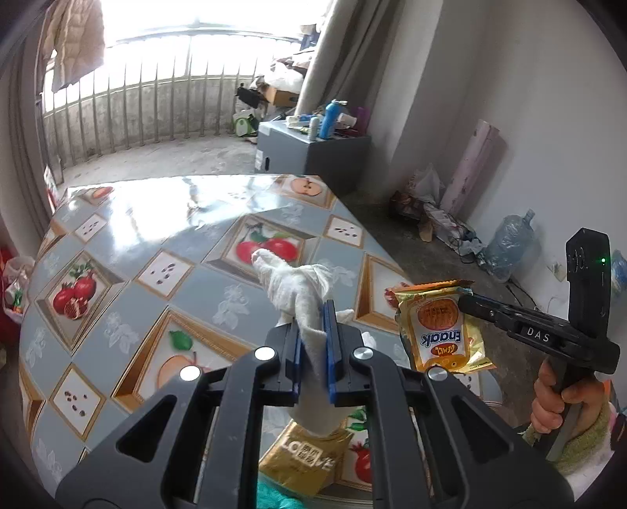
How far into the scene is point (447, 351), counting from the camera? 7.2 inches
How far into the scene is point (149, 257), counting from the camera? 11.0 inches
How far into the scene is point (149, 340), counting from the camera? 8.0 inches
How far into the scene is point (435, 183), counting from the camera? 58.0 inches
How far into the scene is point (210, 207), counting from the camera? 15.2 inches
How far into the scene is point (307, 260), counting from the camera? 13.5 inches
